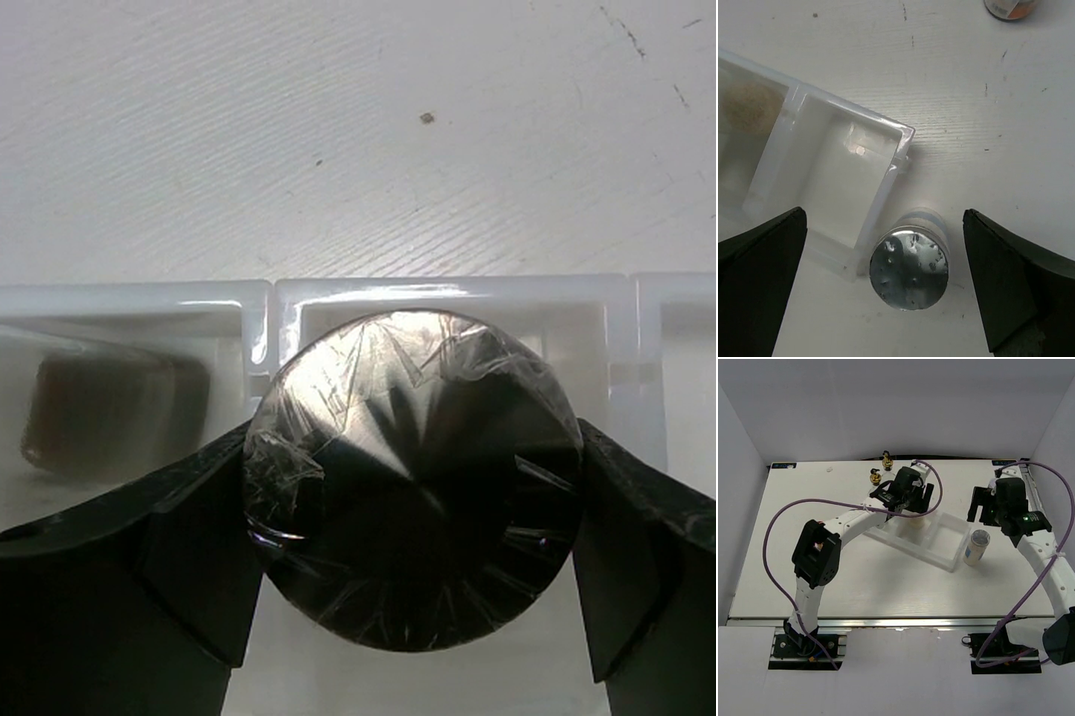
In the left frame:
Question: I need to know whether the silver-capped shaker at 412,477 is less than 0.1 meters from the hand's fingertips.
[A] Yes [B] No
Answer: [A] Yes

